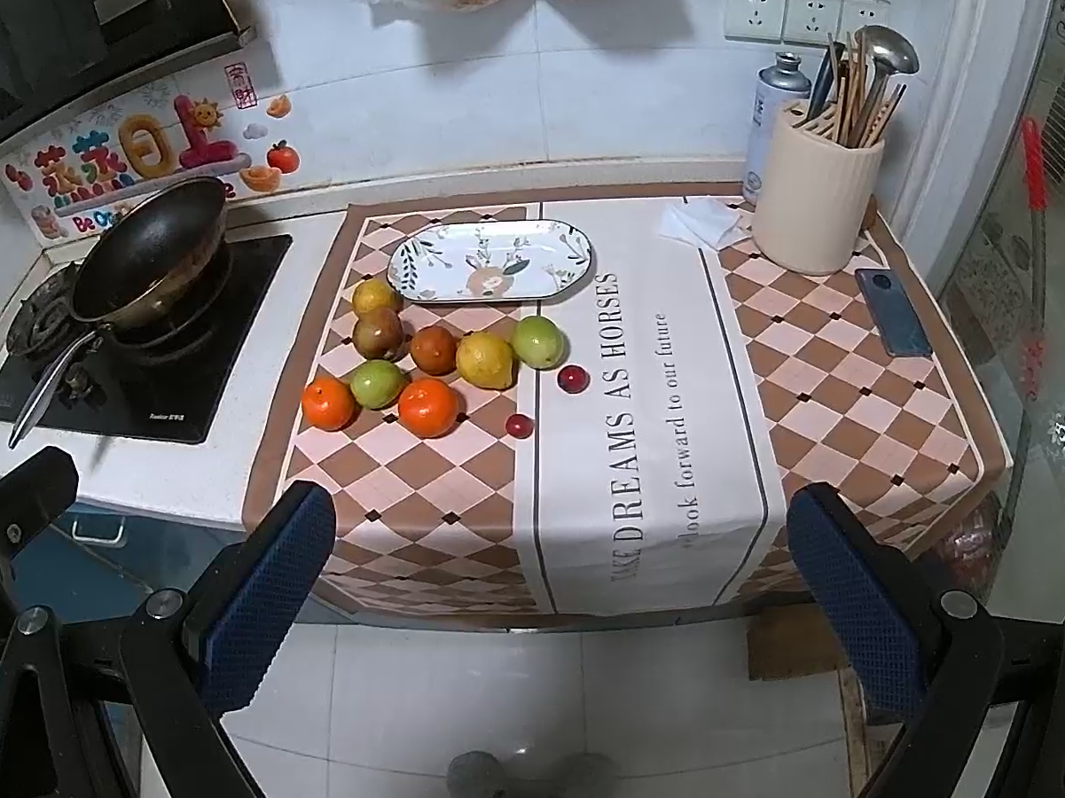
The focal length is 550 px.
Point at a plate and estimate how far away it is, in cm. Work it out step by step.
Pixel: (530, 257)
Edges: (389, 264), (592, 258)
Span in pixels = √((592 − 389)² + (264 − 258)²) = 203 px
Actual span ≈ 28.1 cm
Depth = focal length × actual span / span in pixels = 550 × 28.1 / 203 = 76.1 cm
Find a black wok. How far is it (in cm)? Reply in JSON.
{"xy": [152, 257], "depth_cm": 73.0}
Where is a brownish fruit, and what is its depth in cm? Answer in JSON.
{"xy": [432, 348], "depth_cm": 60.5}
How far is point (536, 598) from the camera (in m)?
0.630
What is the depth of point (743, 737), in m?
0.904
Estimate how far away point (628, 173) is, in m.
0.856
